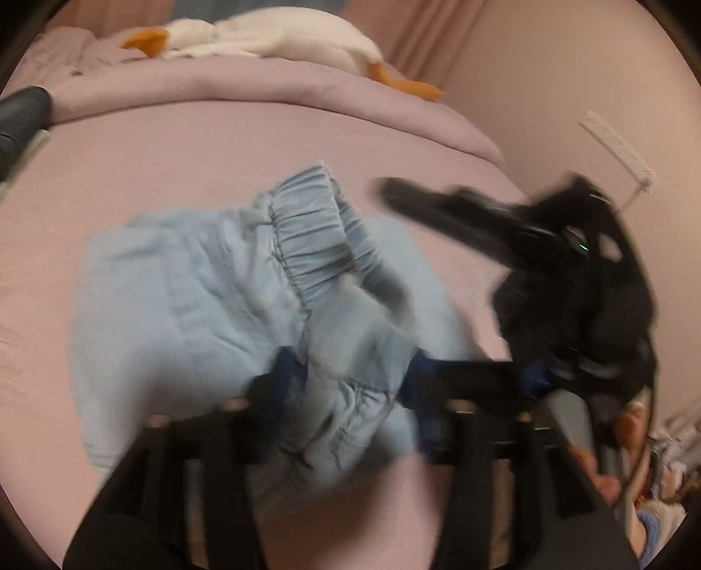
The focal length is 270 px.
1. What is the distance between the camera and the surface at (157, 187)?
0.201 m
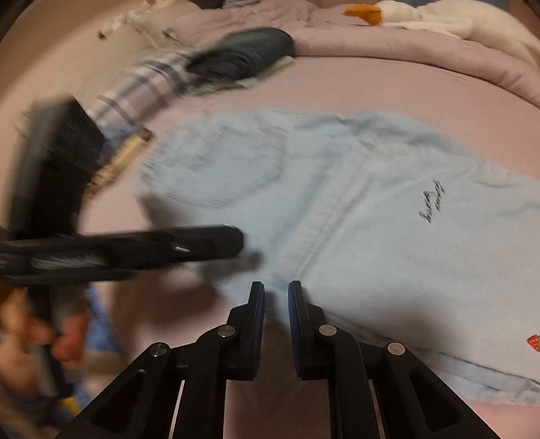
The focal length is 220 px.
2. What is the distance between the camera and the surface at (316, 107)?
0.268 m
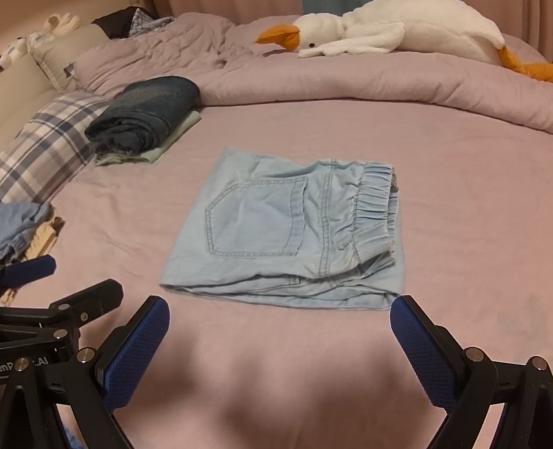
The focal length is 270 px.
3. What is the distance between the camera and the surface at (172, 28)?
0.891 m
